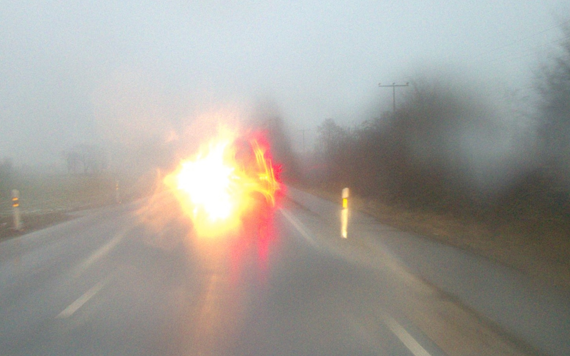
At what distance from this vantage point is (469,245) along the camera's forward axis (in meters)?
14.2

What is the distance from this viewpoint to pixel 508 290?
9131 millimetres

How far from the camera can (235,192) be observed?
955 inches

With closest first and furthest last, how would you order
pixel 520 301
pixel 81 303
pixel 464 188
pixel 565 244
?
1. pixel 81 303
2. pixel 520 301
3. pixel 565 244
4. pixel 464 188

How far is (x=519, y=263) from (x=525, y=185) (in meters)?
5.52

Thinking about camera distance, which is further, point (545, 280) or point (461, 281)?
point (545, 280)

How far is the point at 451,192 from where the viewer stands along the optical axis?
22.6 metres

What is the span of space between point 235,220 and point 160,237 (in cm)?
1035

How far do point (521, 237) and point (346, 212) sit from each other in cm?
390

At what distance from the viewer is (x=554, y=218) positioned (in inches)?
531

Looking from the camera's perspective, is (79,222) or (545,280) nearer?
(545,280)

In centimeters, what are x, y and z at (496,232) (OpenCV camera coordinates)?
(531, 131, 1627)

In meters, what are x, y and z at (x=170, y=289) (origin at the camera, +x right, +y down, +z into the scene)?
(-1.46, 1.35, 8.09)

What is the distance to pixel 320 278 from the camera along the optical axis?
907 centimetres

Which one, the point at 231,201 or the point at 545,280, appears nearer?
the point at 545,280

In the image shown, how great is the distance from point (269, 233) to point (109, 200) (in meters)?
9.92

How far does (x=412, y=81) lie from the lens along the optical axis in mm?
36102

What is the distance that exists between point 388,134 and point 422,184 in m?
4.66

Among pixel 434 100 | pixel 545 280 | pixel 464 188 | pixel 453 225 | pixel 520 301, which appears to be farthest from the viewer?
pixel 434 100

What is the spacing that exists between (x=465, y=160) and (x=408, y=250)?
7.08 m

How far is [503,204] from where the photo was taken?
17123 millimetres

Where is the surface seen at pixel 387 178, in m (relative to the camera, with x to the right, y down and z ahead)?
(4.59, 0.02, 28.68)

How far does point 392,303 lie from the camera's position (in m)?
7.68
